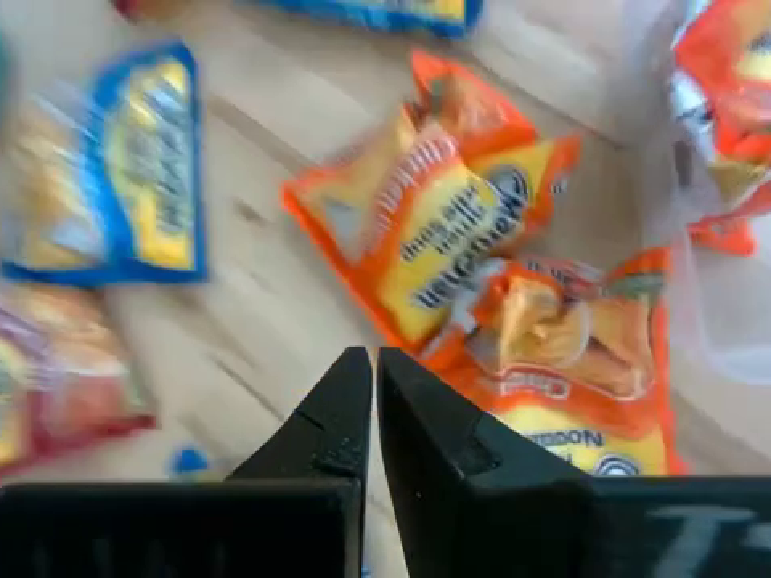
Query: From the camera's view, which way should the orange noodle packet located at 426,201 not be slid if it is meant to get closer to the blue-and-yellow noodle packet located at 105,217 sideways: left or right?
Result: right
Query: Which way should a wrist camera swing, right or left, to re-center its view from the blue-and-yellow noodle packet located at 105,217 to the orange noodle packet located at 426,201?
Result: right
